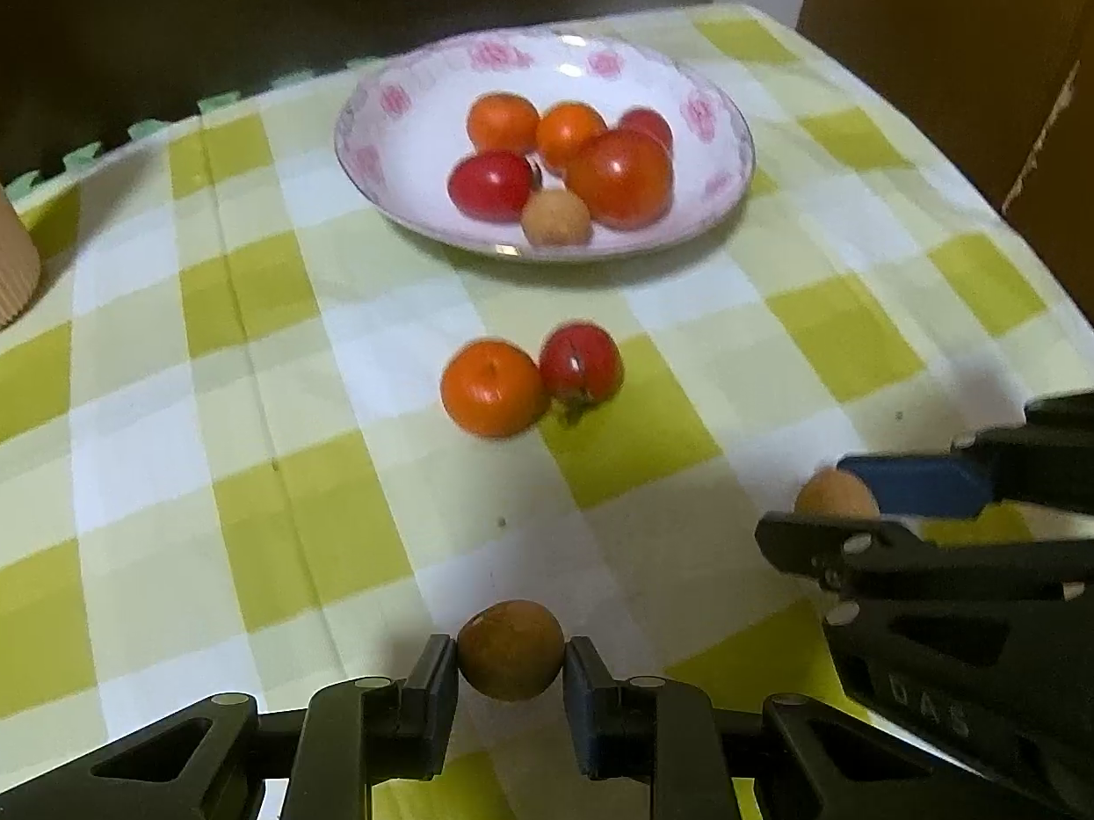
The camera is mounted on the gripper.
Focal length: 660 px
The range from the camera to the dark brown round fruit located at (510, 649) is 140 millimeters.
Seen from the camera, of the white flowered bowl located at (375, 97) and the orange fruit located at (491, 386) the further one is the white flowered bowl.
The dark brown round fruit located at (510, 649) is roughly 24 millimeters across.
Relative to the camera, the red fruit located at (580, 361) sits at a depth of 204 millimeters.
